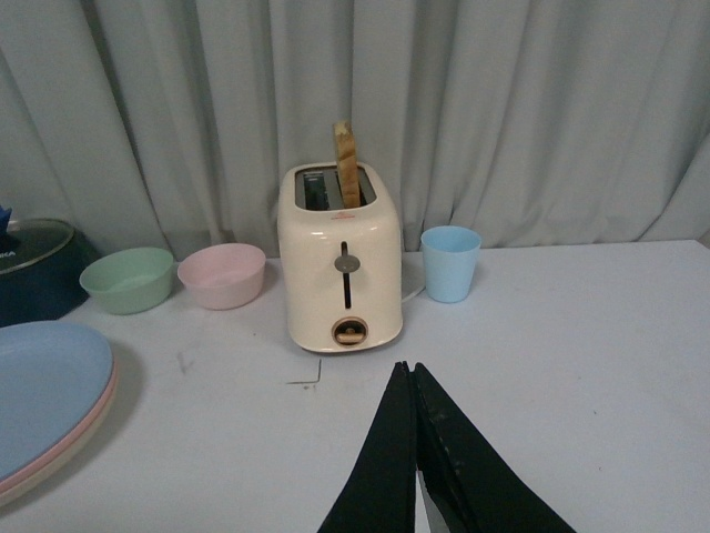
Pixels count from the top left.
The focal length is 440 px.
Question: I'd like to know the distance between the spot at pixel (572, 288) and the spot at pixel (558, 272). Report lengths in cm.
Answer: 4.1 centimetres

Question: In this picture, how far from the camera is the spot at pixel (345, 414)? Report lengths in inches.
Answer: 17.1 inches

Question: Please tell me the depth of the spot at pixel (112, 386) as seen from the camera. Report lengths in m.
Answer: 0.433 metres

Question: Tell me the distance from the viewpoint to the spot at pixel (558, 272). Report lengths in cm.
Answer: 65.2 centimetres

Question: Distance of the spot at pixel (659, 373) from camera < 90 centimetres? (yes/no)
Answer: yes

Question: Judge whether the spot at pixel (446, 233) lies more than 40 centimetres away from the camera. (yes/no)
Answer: yes

